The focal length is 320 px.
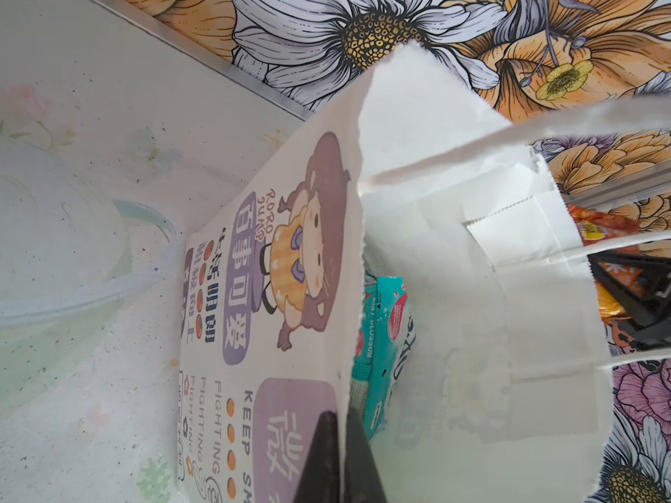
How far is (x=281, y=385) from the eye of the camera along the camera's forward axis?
0.12m

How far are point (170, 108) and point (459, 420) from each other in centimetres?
38.2

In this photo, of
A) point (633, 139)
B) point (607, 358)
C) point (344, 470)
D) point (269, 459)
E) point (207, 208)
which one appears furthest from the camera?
point (633, 139)

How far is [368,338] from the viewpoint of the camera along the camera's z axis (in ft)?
0.72

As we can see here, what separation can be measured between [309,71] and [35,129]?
298 millimetres

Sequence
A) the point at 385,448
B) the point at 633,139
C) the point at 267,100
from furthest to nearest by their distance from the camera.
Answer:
the point at 633,139 > the point at 267,100 > the point at 385,448

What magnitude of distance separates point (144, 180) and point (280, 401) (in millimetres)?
267

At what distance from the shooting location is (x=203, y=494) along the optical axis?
195mm

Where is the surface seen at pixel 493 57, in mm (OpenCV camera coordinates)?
(200, -230, 399)

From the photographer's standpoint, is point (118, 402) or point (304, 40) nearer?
point (118, 402)

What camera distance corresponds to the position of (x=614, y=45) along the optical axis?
38.0 cm

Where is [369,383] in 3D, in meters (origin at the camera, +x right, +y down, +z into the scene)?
(0.023, 0.086, 0.222)

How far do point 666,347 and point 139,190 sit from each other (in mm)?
502

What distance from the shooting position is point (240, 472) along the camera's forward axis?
15.2 centimetres

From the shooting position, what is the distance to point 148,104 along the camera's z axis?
0.33 metres

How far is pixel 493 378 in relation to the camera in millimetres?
228

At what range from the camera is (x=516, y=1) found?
0.34 meters

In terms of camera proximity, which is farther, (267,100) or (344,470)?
(267,100)

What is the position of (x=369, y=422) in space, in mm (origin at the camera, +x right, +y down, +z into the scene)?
(24, 113, 228)

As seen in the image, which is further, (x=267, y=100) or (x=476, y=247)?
(x=267, y=100)

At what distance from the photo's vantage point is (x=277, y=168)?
15.8cm

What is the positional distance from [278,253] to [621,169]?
0.75 meters

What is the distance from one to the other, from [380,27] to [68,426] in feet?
1.50
